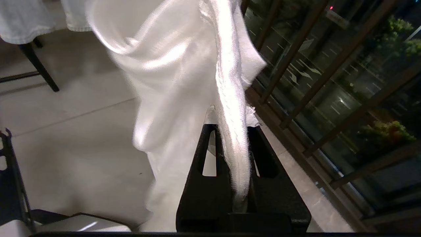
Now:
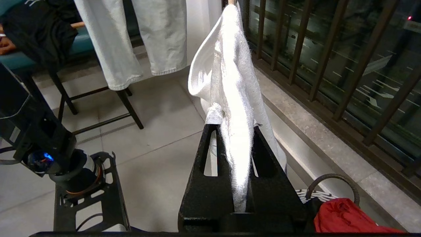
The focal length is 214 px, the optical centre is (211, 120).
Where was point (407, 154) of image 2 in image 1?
[310, 138]
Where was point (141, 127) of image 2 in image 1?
[56, 89]
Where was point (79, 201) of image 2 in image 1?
out of view
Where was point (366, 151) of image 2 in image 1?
[281, 133]
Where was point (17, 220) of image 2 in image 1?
out of view
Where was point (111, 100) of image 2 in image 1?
[10, 51]
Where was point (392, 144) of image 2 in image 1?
[301, 129]
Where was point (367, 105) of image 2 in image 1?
[291, 91]
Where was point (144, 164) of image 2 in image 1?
[59, 134]
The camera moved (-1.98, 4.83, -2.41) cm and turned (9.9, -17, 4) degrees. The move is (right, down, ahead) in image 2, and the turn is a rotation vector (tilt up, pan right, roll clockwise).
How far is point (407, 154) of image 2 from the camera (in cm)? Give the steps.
Match in image 1: (310, 138)
Lens distortion: small
With the camera's turn undone = (310, 138) rotated by (-9.9, 17, -4) degrees = (411, 173)
Shift in y = 173 − 154 = 19 px
Pixels from centre = 173 − 120 = 53 px
Depth = (focal length × move down − pixels from centre × move ahead) / shift = (214 × 4.83 − 53 × (-2.41)) / 19 = (1033.62 − (-127.73)) / 19 = 1161.35 / 19 = 61.1 cm
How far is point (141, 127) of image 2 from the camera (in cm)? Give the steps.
Match in image 1: (56, 89)
Lens distortion: small
With the camera's turn undone = (56, 89) rotated by (-9.9, 17, -4) degrees = (138, 135)
Shift in y = 135 − 127 = 8 px, too small to triangulate
Depth by eye ≈ 130.6 cm
